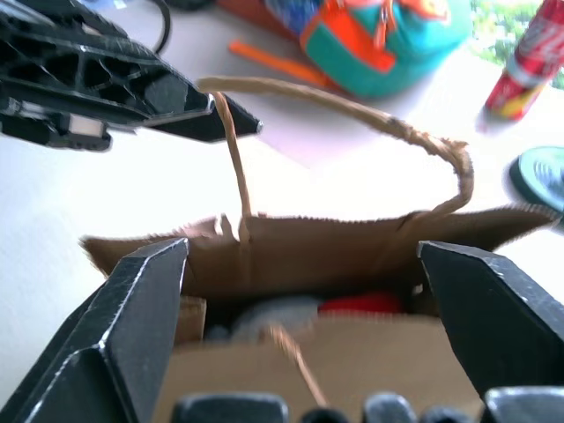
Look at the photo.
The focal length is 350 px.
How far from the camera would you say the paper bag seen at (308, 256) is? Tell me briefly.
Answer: 0.183 metres from the camera.
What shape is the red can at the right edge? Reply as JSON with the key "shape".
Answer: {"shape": "cylinder"}
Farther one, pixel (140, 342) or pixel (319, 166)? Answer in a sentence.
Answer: Pixel (319, 166) is the farther one.
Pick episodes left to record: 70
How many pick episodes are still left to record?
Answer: There are 70 pick episodes left to record.
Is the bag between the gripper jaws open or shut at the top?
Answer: The bag is open at the top.
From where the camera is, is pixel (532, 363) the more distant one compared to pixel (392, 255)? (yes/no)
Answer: no
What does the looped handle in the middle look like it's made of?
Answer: twisted brown paper cord
